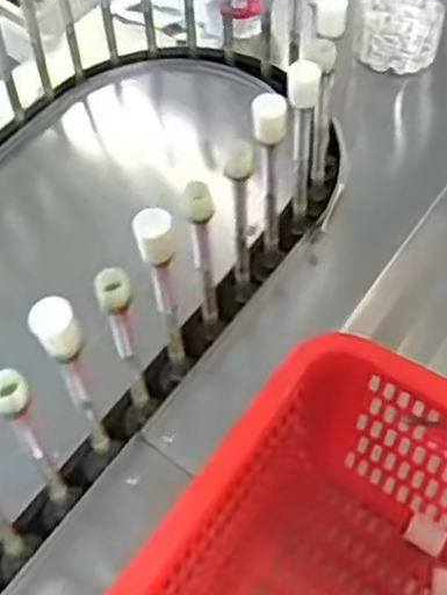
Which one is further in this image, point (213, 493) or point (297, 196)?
point (297, 196)

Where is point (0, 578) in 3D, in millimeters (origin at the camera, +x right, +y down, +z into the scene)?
(-183, 225, 692)

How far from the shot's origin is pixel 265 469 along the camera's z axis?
0.742 m

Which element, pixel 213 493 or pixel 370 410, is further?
pixel 370 410

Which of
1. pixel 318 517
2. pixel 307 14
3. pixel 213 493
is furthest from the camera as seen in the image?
pixel 318 517

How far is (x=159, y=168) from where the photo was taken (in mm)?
1275

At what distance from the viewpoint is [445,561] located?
82.6 cm

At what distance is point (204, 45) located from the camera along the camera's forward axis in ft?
3.344

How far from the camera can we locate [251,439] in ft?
2.310

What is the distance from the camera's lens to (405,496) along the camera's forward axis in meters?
0.830

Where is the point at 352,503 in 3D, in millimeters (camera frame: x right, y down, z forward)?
(126, 200, 861)

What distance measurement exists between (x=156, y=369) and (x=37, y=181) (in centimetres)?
36.9

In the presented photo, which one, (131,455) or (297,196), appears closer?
(131,455)

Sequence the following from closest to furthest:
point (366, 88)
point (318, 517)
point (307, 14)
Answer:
point (307, 14) → point (318, 517) → point (366, 88)

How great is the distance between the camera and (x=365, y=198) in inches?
38.94

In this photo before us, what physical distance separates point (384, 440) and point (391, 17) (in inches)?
19.28

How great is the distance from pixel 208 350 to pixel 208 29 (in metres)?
0.459

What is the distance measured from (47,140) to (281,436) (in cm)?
47.7

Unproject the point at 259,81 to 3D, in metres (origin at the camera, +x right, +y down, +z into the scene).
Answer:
(0.046, -0.271, 0.983)

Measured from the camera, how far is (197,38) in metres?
1.011

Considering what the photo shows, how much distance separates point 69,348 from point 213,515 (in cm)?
21.5

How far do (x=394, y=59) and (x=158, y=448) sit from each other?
0.544 metres

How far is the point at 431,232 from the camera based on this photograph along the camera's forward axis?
1.020m
